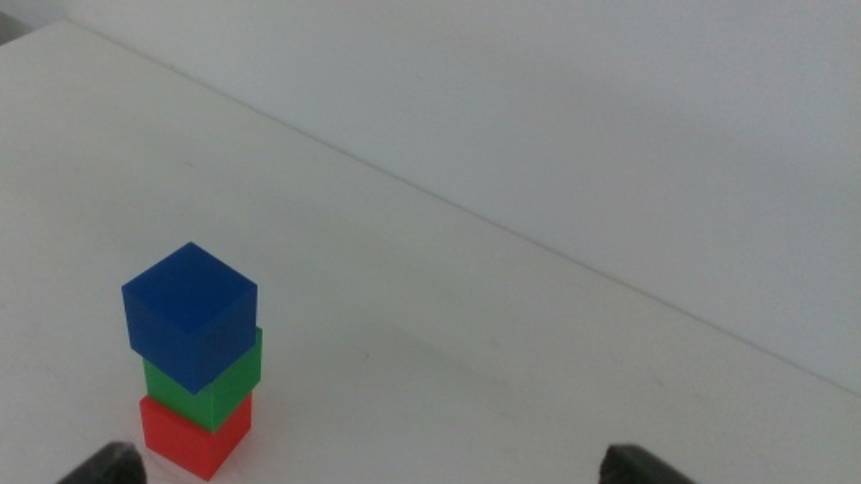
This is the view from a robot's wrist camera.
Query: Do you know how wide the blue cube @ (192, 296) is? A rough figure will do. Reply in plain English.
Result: I'd put it at 7 cm.
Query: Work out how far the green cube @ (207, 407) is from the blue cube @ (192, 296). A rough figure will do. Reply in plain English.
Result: About 8 cm, straight-line.
